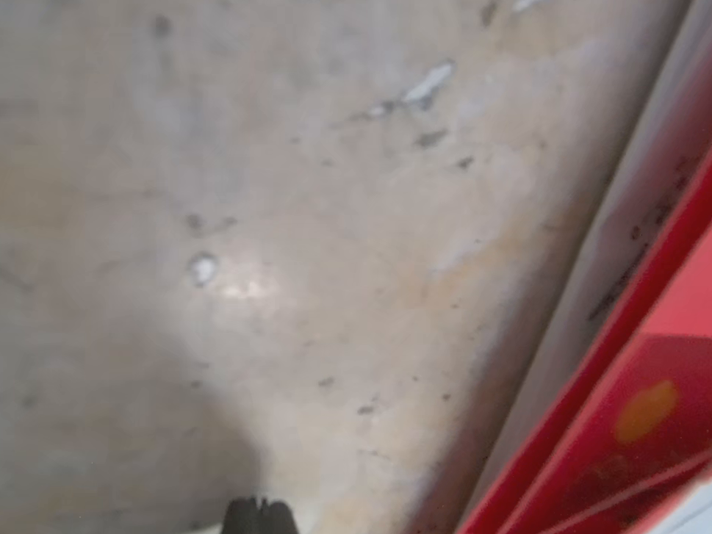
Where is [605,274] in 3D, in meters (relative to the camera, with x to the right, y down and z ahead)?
(0.044, 0.001, 0.105)

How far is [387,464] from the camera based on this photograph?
0.113 m

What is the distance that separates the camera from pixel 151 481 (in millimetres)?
79

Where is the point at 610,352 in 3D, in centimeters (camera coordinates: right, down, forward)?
(4.2, 1.3, 9.9)

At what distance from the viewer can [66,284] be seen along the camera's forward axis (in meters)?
0.055

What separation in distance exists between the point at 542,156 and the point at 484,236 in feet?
0.051

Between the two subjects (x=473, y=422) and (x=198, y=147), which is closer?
(x=198, y=147)

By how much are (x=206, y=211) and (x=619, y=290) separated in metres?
0.080

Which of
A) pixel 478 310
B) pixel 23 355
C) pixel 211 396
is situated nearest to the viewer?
pixel 23 355

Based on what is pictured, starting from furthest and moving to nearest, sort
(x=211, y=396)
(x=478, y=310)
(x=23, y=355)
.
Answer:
1. (x=478, y=310)
2. (x=211, y=396)
3. (x=23, y=355)

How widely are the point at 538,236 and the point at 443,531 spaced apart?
8.3cm

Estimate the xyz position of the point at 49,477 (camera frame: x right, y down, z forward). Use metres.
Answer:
(-0.046, 0.030, 0.067)

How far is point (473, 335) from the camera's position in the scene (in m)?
0.106

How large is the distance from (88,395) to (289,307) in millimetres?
32

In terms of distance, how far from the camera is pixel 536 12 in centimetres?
7.6

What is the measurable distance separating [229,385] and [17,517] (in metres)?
0.037

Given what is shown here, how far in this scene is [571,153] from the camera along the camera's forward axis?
0.095 meters

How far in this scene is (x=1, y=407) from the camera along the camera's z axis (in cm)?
5.8

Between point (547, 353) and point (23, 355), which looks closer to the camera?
point (23, 355)

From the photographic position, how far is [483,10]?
71 mm

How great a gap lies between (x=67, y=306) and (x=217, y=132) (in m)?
0.028

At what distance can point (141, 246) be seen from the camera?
0.192ft

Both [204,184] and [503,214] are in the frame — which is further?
[503,214]
